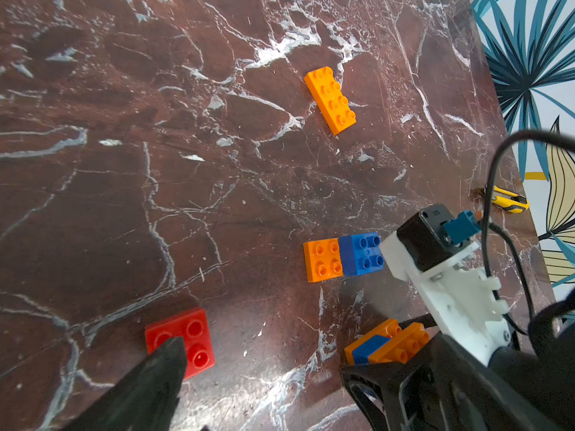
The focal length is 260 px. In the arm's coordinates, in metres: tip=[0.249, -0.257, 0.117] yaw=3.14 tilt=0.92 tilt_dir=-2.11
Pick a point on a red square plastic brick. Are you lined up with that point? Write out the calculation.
Red square plastic brick: at (188, 324)
Going straight down, the gripper lands at: (223, 317)
Offset right in the image ≈ -0.027 m
Offset up in the image ≈ 0.000 m
Image right, in the arm's axes = (cos(yaw), sin(yaw)) = (cos(3.14), sin(3.14)) = (-1.000, 0.002)
Image up, in the arm's axes = (-sin(yaw), cos(yaw)) = (-0.002, -1.000)
Move = offset right · image right + offset up · image up = -0.027 · (-1.000, 0.002) + 0.000 · (-0.002, -1.000) = (0.027, 0.000) m
New position = tip + move = (0.249, -0.257) + (0.027, 0.000) = (0.276, -0.257) m
Distance to move = √(0.027² + 0.000²) = 0.027 m
Lined up (within 0.02 m)? 0.027 ≥ 0.02, so no
